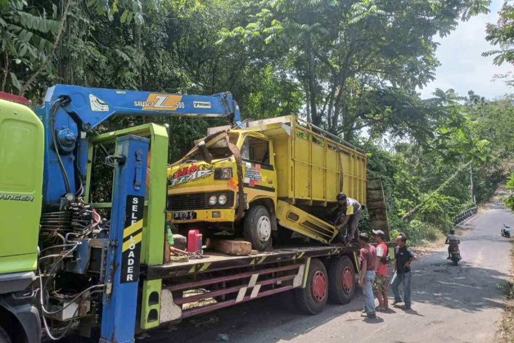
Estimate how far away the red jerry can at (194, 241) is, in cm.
517.6
